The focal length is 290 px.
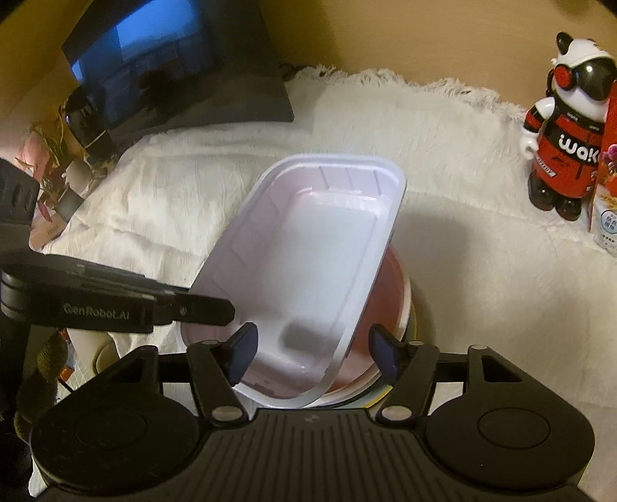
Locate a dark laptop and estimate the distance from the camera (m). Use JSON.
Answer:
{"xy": [174, 70], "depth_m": 0.398}

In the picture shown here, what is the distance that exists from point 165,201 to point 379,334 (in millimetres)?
506

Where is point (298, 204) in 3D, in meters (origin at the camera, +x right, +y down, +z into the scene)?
(-0.012, -0.040, 0.210)

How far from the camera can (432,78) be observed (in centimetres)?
34.8

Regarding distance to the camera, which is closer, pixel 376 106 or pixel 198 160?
pixel 376 106

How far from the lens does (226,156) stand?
1.508 ft

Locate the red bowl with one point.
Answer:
[390,286]

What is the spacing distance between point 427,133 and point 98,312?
416mm

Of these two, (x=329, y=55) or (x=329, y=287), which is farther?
(x=329, y=55)

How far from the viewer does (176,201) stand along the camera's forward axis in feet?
1.547

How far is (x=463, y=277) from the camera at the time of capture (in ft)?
0.962

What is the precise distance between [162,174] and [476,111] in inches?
23.08

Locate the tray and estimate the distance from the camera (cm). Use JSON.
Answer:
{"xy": [309, 263], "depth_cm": 18.5}

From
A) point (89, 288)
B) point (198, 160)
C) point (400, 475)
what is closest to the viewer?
point (400, 475)

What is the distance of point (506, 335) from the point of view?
0.245 meters

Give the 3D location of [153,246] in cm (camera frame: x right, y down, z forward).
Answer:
(-29.1, -2.4, 46.4)

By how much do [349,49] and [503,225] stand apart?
35.0 cm

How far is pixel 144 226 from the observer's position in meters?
0.502

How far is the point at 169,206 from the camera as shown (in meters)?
0.479

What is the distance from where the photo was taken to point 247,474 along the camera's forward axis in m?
0.039
